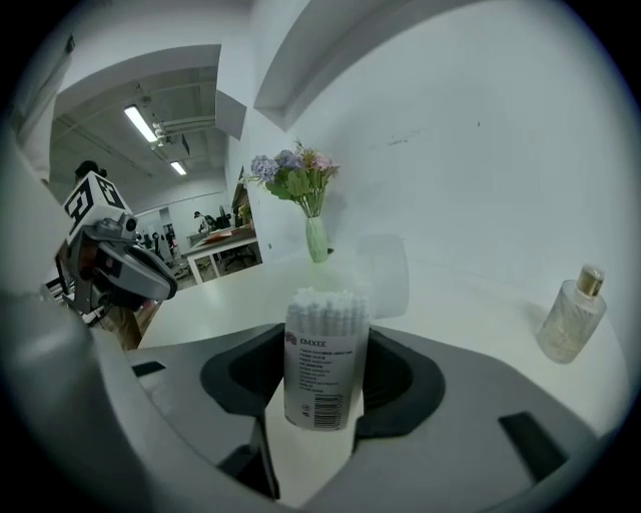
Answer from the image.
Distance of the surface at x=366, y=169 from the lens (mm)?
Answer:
Approx. 370 mm.
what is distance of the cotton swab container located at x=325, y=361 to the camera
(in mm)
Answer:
Approx. 68 mm.
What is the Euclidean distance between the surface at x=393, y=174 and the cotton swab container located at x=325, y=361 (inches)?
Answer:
Approx. 15.1 in.
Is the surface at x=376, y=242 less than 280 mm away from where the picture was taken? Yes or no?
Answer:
No.
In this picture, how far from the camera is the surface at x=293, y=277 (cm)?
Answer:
Approx. 36.6 cm.
